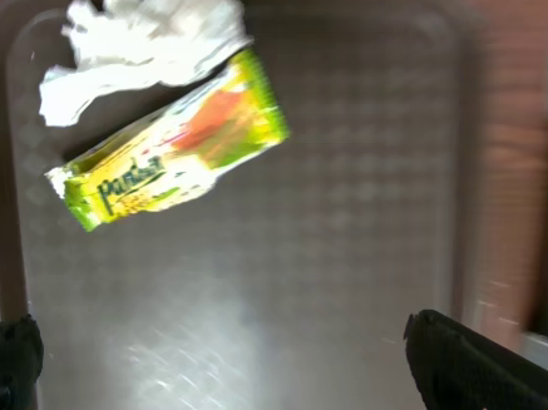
The planar move that aligns the end effector with the white tissue at column 158, row 39 is 3.5 centimetres to the left and 4.7 centimetres up.
To reach the yellow-green snack wrapper at column 158, row 163, the hand has to go left.
In the gripper's forward direction, the gap from the tips to the yellow-green snack wrapper at column 158, row 163 measures 15.4 centimetres.
The axial distance from the jaws to the white tissue at column 158, row 39 is 17.6 centimetres.
